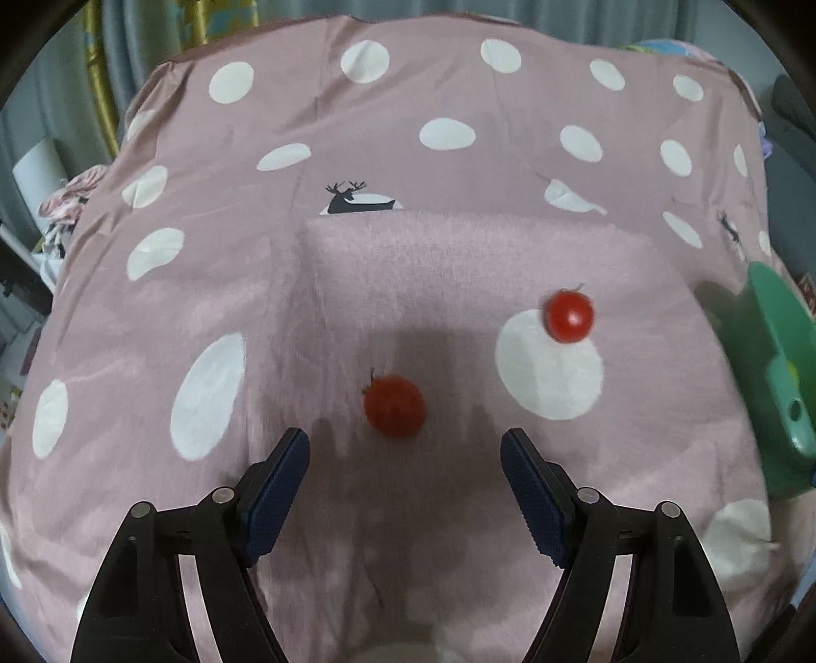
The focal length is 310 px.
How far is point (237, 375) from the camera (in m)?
0.127
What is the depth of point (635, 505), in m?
0.115
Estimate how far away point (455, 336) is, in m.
0.174
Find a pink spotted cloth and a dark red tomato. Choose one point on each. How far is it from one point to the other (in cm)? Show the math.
Pink spotted cloth: pixel (230, 305), depth ≈ 16.7 cm
Dark red tomato: pixel (392, 404), depth ≈ 13.0 cm
Difference in the image plane ≈ 11.1 cm
Depth difference = 16.7 − 13.0 = 3.7 cm
Distance = √(difference in the image plane² + depth difference²) = √(11.1² + 3.7²) = 11.7 cm
